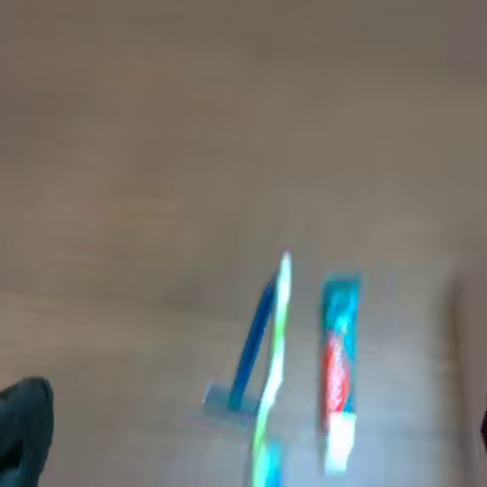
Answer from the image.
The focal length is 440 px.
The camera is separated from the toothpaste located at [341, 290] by sixteen inches.
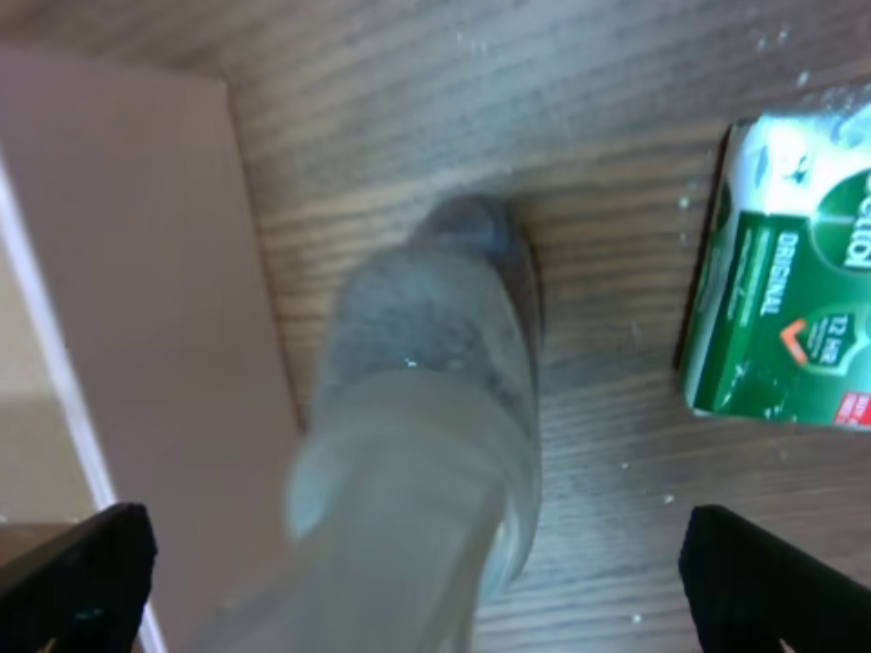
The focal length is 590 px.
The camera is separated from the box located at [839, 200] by six inches.
